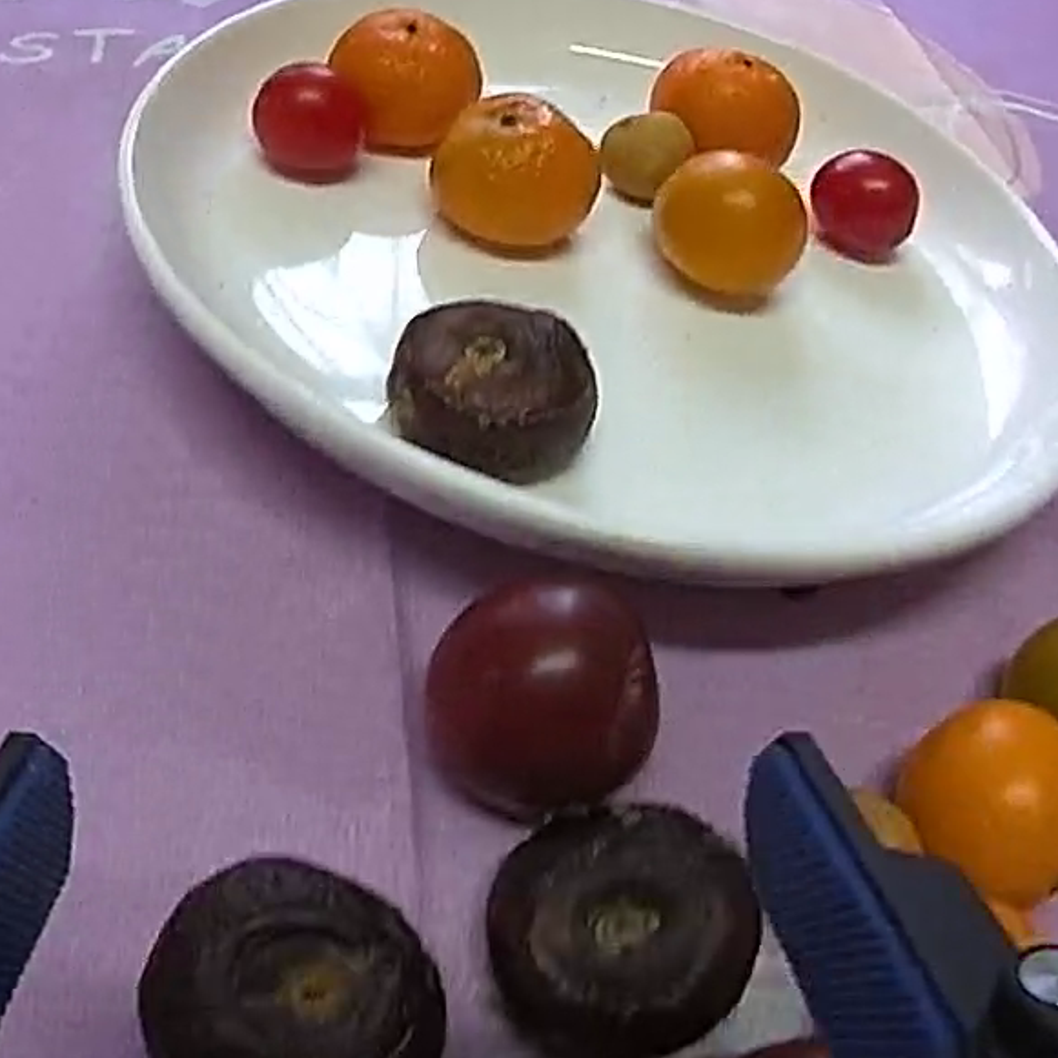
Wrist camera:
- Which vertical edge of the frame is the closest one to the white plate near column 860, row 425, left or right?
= right
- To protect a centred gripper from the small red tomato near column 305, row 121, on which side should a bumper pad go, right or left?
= left
